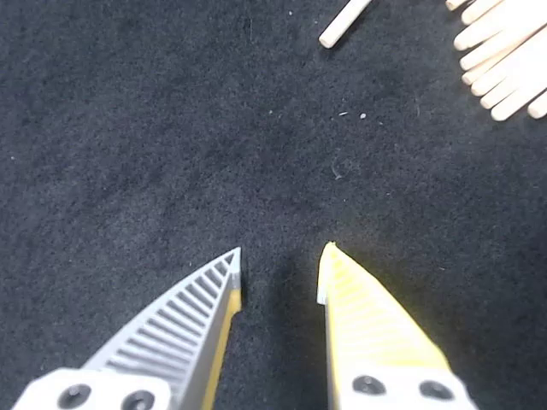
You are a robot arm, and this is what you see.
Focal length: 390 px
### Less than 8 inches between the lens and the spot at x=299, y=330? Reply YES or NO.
YES.

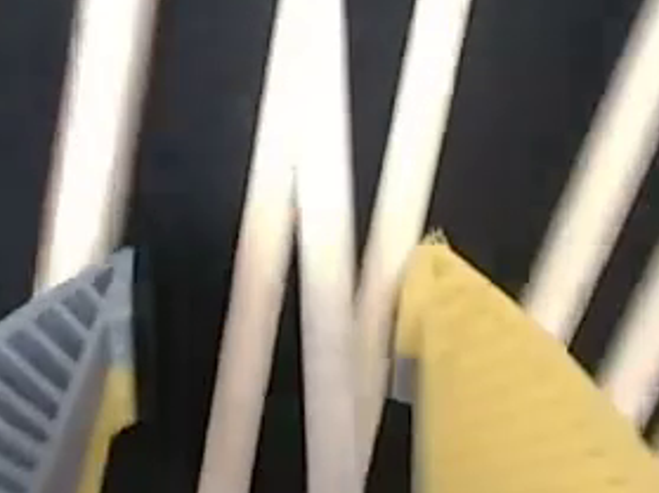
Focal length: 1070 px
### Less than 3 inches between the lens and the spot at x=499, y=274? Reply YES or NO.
NO.

